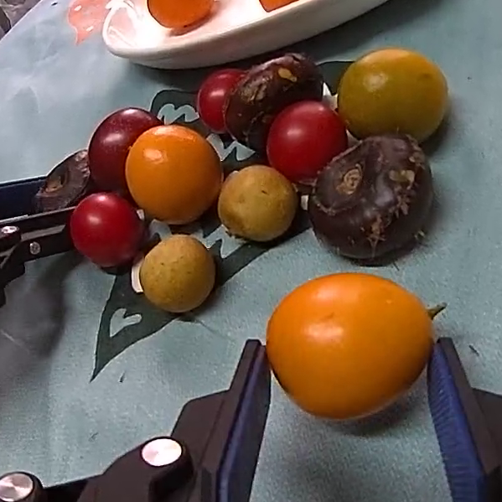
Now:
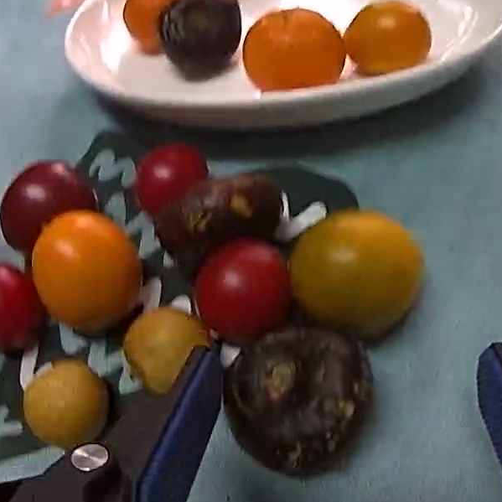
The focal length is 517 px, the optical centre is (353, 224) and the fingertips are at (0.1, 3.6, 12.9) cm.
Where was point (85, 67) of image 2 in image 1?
[127, 47]
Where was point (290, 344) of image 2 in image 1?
[352, 153]
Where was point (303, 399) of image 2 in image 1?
[372, 179]
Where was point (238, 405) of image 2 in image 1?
[322, 210]
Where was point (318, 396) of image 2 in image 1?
[383, 171]
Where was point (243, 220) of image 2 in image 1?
[292, 85]
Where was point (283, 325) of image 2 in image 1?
[343, 149]
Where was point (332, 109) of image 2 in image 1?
[341, 7]
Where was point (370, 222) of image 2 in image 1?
[390, 52]
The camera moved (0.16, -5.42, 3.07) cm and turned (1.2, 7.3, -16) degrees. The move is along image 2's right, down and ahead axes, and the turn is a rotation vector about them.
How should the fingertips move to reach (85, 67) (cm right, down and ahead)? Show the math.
Same point in image 1: (127, 47)
Lens distortion: too large to triangulate
Estimated depth ~ 21.9 cm
Right of the camera ~ -13.1 cm
Down from the camera ~ -7.6 cm
Offset = (right, down, depth) - fingertips = (-13.1, -7.6, 21.9) - (0.1, 3.6, 12.9) = (-13.2, -11.2, 9.0) cm
Between the fingers? no
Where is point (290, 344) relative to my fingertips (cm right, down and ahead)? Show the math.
Same point in image 1: (352, 153)
Lens distortion: small
Without the rotation = (352, 153) rotated by (-1.2, -7.3, 16) degrees = (305, 157)
Parallax in y = 157 - 344 = -187 px
Pixels from centre = 157 - 224 = -67 px
Depth = (focal length * move down - pixels from centre * move ahead) / parallax = (517 * (-5.42) - (-67) * 3.07) / (-187) = (-2802.14 - (-205.69)) / (-187) = -2596.45 / (-187) = 13.9 cm
Right of the camera = (x - centre x) * depth / focal length = (290 - 353) * 13.9 / 517 = -1.7 cm
Down from the camera = (y - centre y) * depth / focal length = (344 - 224) * 13.9 / 517 = 3.2 cm
Offset = (right, down, depth) - fingertips = (-1.7, 3.2, 13.9) - (0.1, 3.6, 12.9) = (-1.8, -0.4, 1.0) cm
Between the fingers? maybe
